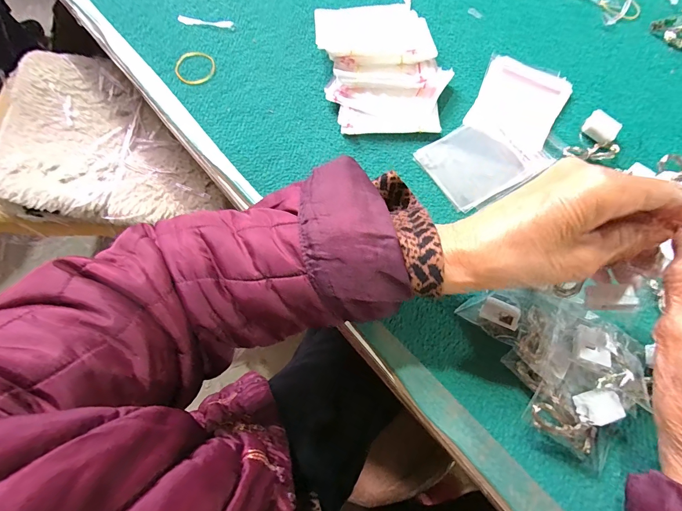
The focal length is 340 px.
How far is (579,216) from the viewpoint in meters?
0.171

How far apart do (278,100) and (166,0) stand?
0.672 ft

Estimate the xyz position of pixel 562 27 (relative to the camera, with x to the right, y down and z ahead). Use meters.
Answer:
(0.245, -0.253, 0.379)

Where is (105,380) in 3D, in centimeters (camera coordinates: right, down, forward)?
(-11.8, 6.2, 17.0)

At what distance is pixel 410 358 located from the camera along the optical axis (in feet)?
0.843

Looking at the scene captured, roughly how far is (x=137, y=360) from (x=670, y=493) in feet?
0.928

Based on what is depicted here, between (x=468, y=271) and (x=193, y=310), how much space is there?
0.176m

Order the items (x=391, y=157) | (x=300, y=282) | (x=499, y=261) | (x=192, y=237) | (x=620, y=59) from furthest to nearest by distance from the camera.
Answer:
1. (x=620, y=59)
2. (x=391, y=157)
3. (x=192, y=237)
4. (x=300, y=282)
5. (x=499, y=261)

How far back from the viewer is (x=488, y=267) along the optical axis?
19.2cm

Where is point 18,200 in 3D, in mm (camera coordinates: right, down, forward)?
(-457, -78, 485)

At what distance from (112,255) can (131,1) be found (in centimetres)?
35.3

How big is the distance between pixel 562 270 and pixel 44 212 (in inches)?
25.15

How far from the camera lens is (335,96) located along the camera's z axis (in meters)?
0.332

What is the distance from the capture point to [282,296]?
217 mm

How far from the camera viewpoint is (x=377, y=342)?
0.860ft

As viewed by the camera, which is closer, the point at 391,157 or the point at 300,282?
the point at 300,282

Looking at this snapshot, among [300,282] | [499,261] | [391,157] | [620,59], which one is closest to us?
[499,261]

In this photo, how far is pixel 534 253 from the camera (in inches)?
7.16

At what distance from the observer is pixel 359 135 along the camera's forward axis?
328mm

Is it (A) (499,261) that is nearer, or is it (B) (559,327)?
(A) (499,261)

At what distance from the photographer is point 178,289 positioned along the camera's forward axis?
0.735 ft

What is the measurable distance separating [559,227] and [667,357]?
9.0 cm
